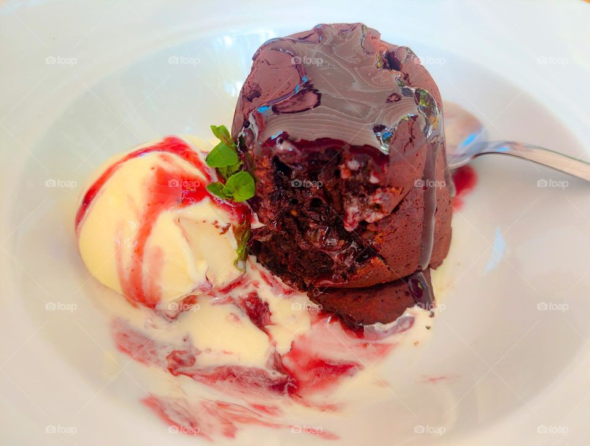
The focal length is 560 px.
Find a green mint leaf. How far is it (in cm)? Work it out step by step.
Pixel: (241, 242)
Opposite edges: (236, 266), (244, 223)
Apparent size = sqrt((244 - 236)^2 + (266 - 223)^2) = 44 px
Actual size ≈ 1.3 cm
Distance = focal length * actual size / apparent size = 560 * 1.3 / 44 = 16.5 cm
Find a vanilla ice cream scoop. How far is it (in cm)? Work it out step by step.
Pixel: (159, 225)
Opposite edges: (107, 162), (213, 289)
Apparent size = sqrt((213 - 107)^2 + (289 - 162)^2) = 165 px
Actual size ≈ 4.6 cm
Distance = focal length * actual size / apparent size = 560 * 4.6 / 165 = 15.6 cm
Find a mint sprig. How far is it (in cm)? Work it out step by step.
Pixel: (231, 183)
Opposite edges: (220, 125), (242, 267)
Apparent size = sqrt((242 - 220)^2 + (267 - 125)^2) = 144 px
Actual size ≈ 3.9 cm
Distance = focal length * actual size / apparent size = 560 * 3.9 / 144 = 15.2 cm
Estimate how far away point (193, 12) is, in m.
0.202
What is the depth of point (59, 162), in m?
0.171
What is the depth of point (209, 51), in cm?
20.2
